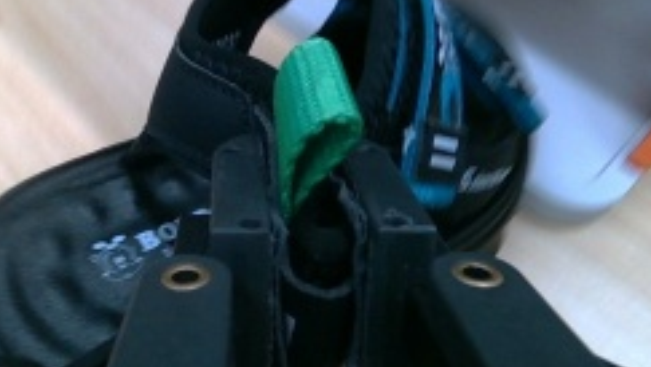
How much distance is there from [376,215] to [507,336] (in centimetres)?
2.3

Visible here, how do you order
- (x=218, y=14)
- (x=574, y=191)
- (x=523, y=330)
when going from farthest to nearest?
1. (x=574, y=191)
2. (x=218, y=14)
3. (x=523, y=330)

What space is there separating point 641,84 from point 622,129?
27mm

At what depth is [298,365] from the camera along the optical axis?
8.7cm

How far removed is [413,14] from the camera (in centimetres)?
11.4

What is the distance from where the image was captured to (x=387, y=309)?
81mm

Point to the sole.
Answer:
(68,261)

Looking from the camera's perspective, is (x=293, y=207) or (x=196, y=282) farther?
(x=293, y=207)

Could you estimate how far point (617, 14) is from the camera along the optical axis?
0.839 ft

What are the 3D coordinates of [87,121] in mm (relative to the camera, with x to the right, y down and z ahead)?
(-90, -23, 208)

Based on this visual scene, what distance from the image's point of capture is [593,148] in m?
0.214

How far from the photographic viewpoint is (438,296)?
7.2cm

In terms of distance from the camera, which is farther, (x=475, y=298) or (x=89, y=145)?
(x=89, y=145)

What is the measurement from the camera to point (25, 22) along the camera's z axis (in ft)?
0.754

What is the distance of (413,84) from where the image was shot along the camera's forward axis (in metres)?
0.112

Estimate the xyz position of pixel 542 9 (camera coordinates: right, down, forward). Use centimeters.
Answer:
(9.0, -7.3, 25.2)

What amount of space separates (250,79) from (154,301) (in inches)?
2.66
